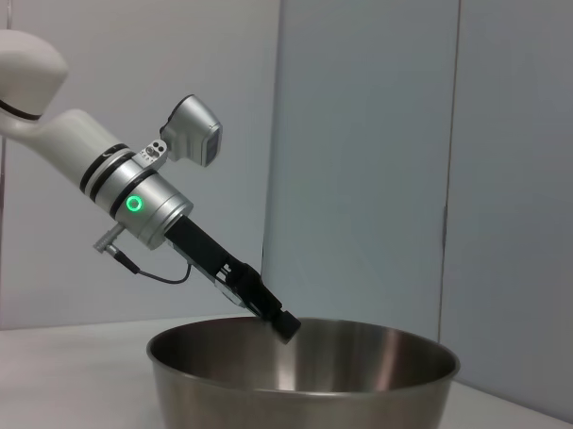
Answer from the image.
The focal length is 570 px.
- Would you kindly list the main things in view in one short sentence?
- A robot arm with a black gripper, a metal bowl, a white surface and pale wall panels are in view.
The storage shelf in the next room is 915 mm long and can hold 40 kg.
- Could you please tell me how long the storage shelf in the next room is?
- The storage shelf is 915 mm long.
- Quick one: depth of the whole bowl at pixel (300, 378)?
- Around 52.3 centimetres.
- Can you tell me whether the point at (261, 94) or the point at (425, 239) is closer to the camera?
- That's the point at (425, 239).
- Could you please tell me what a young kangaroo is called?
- A joey
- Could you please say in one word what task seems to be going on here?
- Reaching
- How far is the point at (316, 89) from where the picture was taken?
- It's roughly 91.0 centimetres from the lens.
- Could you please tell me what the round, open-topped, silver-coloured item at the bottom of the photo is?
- It is a metal bowl.
